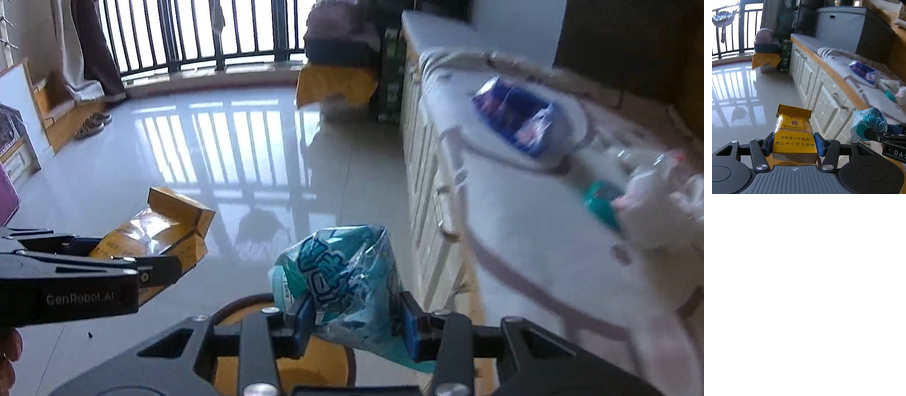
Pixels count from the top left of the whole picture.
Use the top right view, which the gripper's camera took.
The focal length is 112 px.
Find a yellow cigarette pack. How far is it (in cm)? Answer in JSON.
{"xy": [794, 133], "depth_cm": 13.4}
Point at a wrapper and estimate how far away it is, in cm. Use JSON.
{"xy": [868, 124], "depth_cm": 16.1}
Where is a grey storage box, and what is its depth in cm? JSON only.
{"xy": [840, 25], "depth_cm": 59.4}
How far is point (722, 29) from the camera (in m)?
0.814
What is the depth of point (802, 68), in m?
0.897
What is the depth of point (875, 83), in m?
0.316
